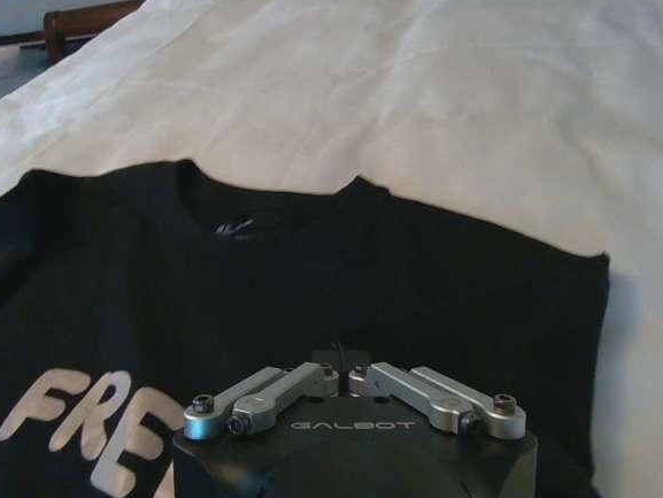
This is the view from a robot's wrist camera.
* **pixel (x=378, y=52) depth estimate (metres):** 0.56
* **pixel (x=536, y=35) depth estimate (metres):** 0.51
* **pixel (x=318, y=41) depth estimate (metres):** 0.63
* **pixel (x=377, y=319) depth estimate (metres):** 0.26
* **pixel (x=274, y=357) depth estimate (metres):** 0.26
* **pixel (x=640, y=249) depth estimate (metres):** 0.28
